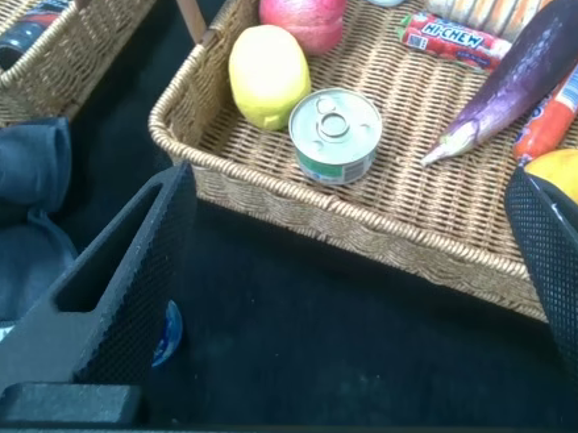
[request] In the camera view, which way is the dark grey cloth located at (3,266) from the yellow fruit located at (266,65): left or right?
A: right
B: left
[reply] B
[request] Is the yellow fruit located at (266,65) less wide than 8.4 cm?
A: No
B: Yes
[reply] B
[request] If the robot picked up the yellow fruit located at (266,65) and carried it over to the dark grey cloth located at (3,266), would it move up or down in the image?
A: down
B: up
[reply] A
